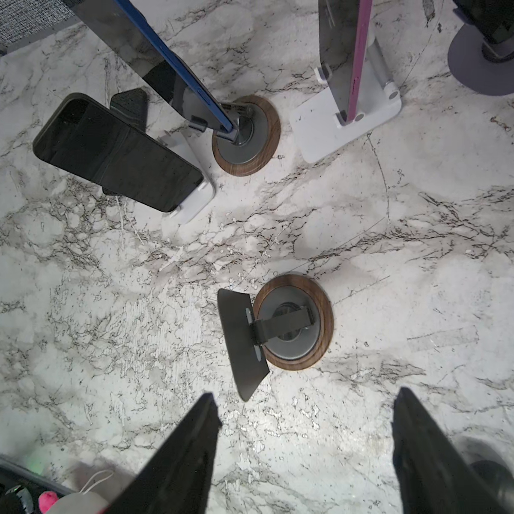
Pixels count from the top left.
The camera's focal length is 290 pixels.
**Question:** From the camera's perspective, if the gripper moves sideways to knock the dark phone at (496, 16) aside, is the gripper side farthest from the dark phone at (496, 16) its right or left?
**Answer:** Left

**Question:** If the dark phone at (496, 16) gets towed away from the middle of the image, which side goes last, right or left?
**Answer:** Left

